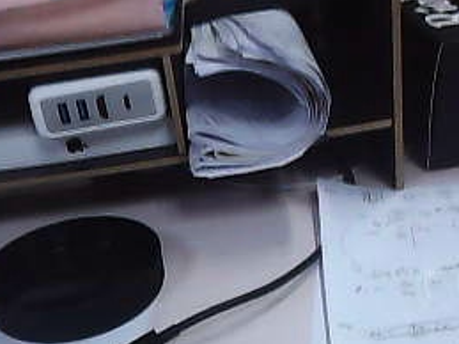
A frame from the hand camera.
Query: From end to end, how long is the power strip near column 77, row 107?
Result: 0.075m.
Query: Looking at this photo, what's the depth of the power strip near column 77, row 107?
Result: 0.460m.
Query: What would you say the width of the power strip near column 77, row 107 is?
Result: 0.031m.
